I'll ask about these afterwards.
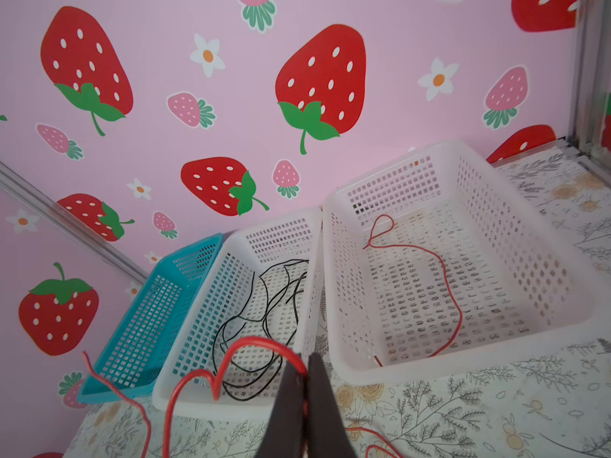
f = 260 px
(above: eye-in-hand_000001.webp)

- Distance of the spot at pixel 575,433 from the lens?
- Approximately 0.245 m.
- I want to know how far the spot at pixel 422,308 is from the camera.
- Approximately 0.385 m.
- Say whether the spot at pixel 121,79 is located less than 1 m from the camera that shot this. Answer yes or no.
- Yes.
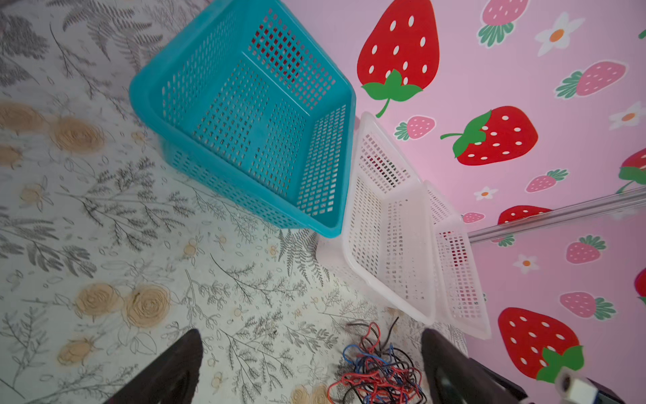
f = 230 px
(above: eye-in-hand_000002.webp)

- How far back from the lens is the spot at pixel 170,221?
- Approximately 0.269 m.
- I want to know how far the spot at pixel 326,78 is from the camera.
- Approximately 0.465 m.
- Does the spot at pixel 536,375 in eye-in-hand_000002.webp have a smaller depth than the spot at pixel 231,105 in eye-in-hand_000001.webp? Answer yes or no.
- No.
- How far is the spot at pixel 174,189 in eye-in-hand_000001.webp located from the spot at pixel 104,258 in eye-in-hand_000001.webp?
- Approximately 0.383 m.
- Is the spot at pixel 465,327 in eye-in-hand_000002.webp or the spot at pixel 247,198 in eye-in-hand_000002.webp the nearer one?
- The spot at pixel 247,198 in eye-in-hand_000002.webp.
